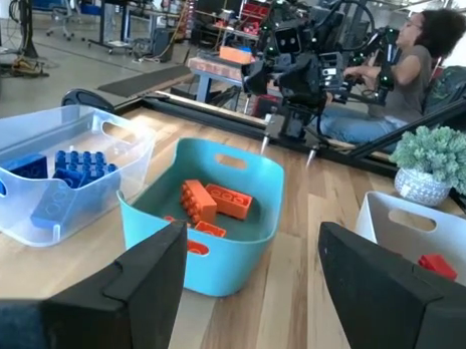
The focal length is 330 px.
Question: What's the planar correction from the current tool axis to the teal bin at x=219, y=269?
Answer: Left by 1.9 cm; down by 10.8 cm.

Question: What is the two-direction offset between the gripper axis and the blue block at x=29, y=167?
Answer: Left by 24.8 cm; down by 6.0 cm.

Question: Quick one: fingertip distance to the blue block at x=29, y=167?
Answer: Approximately 36.9 cm.

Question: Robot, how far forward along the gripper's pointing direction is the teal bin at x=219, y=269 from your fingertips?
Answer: Approximately 13.6 cm.

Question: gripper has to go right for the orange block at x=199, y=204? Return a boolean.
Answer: False

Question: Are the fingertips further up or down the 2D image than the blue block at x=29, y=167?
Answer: Down.

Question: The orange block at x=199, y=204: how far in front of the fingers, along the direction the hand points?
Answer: Approximately 24.6 cm.

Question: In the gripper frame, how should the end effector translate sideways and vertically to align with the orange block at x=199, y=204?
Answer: Left by 4.6 cm; down by 9.7 cm.

